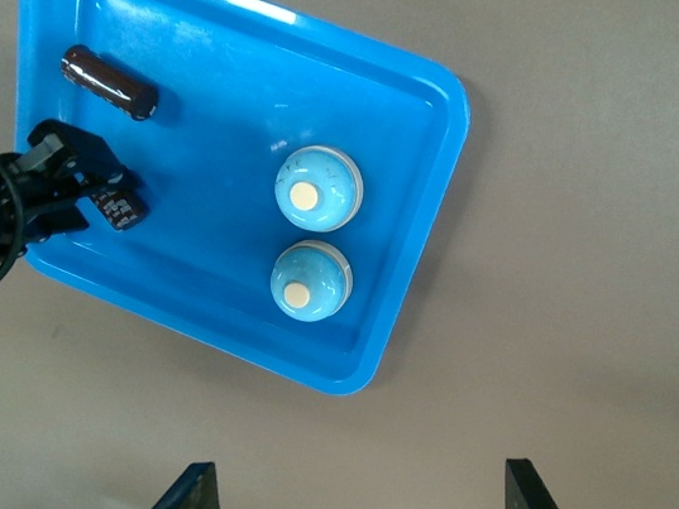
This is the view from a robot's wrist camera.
1. Describe the move, relative to the hand, that would put the fingertips at the tray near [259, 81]. (in cm)
left 8.7, up 19.2, forward 22.3
